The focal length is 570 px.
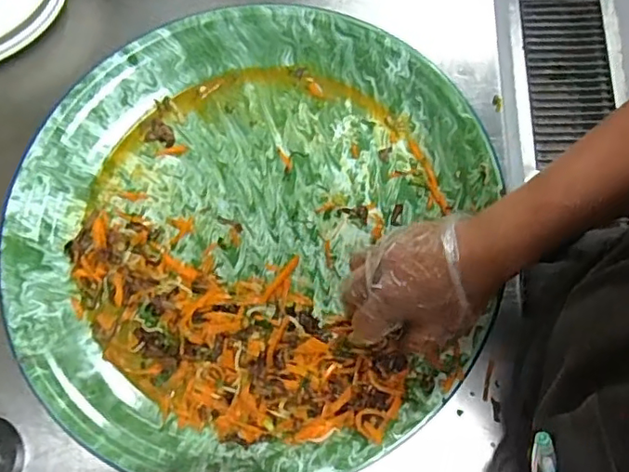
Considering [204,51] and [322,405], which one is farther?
[204,51]

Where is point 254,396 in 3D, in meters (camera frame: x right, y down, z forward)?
(-0.049, 0.134, 0.492)

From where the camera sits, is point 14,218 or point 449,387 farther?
point 14,218

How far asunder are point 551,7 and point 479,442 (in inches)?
56.85

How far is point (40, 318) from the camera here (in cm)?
53.0

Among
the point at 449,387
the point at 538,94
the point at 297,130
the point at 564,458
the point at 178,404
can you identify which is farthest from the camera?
the point at 538,94

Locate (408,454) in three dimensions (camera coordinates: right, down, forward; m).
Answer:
(0.081, 0.188, 0.491)

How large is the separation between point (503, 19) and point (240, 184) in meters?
1.320

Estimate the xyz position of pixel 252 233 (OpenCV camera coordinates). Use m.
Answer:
(-0.057, -0.002, 0.545)

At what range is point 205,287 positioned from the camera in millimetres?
518

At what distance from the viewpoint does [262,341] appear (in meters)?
0.495

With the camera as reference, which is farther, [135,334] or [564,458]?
[135,334]

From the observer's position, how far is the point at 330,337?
1.661ft

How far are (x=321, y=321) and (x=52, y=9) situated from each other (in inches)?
17.57

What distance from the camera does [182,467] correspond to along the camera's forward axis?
0.477 meters

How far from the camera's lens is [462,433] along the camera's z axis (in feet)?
1.596

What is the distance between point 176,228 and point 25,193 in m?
0.138

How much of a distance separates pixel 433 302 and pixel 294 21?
1.063 feet

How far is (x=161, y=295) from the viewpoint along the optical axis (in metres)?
0.517

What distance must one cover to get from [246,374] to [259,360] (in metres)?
0.016

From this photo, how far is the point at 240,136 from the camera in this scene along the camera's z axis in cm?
57.7

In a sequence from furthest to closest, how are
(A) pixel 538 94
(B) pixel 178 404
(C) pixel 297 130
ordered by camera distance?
(A) pixel 538 94, (C) pixel 297 130, (B) pixel 178 404

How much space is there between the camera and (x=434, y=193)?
0.538m
